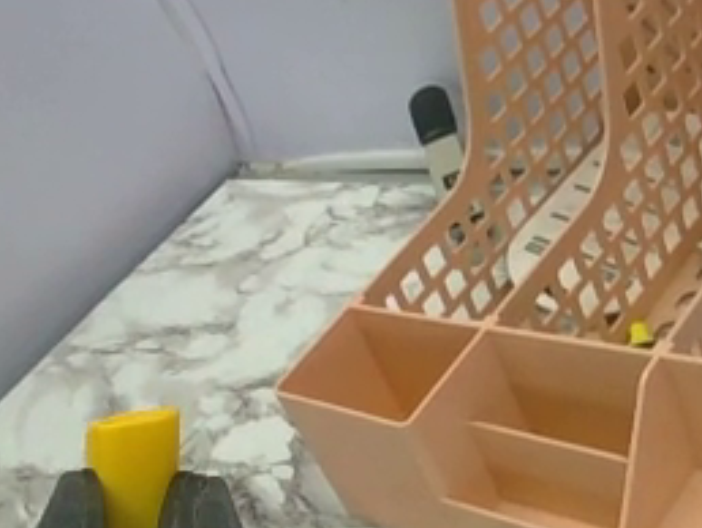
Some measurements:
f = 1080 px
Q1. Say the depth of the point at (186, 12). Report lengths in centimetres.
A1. 89.7 cm

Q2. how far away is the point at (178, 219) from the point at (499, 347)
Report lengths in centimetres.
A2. 51.2 cm

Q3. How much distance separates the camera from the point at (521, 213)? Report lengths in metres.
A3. 0.622 m

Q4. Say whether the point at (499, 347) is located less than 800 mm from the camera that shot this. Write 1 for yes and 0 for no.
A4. 1

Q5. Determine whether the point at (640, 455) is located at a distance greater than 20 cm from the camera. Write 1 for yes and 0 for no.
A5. 1

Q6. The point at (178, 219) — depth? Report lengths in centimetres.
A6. 93.2 cm

